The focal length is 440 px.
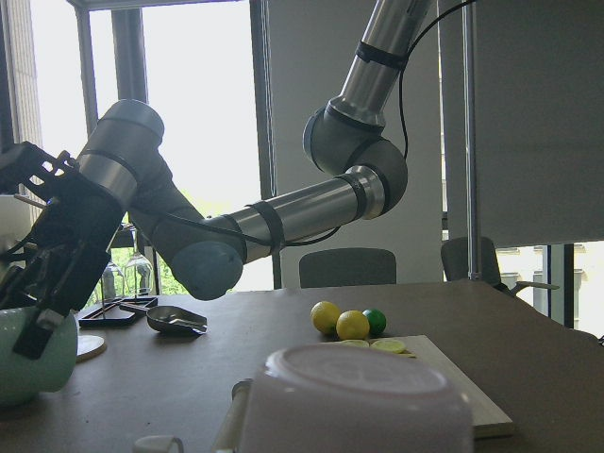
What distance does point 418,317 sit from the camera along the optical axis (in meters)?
1.028

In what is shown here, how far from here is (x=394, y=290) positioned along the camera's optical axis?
130.2 centimetres

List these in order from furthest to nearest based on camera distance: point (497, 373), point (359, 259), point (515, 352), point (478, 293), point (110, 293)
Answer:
1. point (359, 259)
2. point (110, 293)
3. point (478, 293)
4. point (515, 352)
5. point (497, 373)

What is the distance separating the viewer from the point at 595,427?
537 millimetres

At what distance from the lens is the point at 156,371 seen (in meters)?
0.806

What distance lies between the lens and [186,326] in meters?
1.000

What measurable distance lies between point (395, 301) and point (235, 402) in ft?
3.056

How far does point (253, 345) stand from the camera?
0.910 m

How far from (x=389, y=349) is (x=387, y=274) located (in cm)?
117.9

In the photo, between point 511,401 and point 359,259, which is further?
point 359,259

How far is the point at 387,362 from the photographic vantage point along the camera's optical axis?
0.271 meters

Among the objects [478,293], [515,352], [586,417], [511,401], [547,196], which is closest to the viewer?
[586,417]

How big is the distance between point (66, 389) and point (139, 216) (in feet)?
1.258

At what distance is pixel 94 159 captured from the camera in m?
0.516

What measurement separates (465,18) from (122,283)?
4.069 feet

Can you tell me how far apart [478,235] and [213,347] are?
0.864 m

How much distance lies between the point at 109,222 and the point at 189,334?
0.547m

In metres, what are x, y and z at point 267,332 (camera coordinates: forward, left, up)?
(0.988, 0.078, -0.233)

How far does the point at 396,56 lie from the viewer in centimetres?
75.8

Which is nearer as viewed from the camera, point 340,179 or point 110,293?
point 340,179

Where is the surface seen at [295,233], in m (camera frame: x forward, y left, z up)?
(0.647, 0.010, -0.007)

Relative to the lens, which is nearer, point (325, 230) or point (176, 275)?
point (176, 275)

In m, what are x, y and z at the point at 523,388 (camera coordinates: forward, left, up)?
(0.652, -0.329, -0.237)
